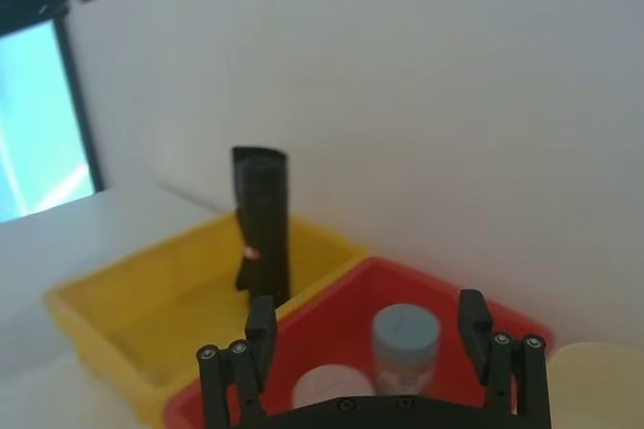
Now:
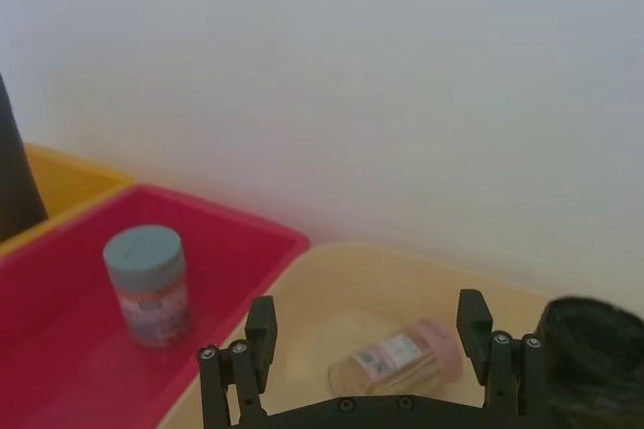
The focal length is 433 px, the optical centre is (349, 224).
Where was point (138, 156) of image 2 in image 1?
[363, 227]
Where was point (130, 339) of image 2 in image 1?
hidden
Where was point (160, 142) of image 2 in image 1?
[388, 218]
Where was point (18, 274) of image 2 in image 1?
[293, 334]
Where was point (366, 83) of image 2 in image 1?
[635, 188]
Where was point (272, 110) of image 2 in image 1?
[516, 202]
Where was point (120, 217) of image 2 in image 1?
[359, 287]
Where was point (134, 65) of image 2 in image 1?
[379, 151]
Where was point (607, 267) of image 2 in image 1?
out of view
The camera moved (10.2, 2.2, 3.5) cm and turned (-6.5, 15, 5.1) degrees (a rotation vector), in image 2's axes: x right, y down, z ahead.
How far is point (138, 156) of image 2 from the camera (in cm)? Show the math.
In image 1: (363, 227)
Lens distortion: small
Without the rotation = (363, 227) rotated by (6.5, -15, -5.1) degrees = (246, 181)
Shift in x = 246 − 138 = 108 px
Pixels from centre = 246 − 349 = -103 px
Depth = (focal length × move right − pixels from centre × move ahead) / shift = (433 × 10.2 − (-103) × 3.5) / 108 = (4416.6 − (-360.5)) / 108 = 4777.1 / 108 = 44.2 cm
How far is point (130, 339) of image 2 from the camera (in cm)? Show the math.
In image 1: hidden, so can't triangulate
Depth by eye ≈ 32.2 cm
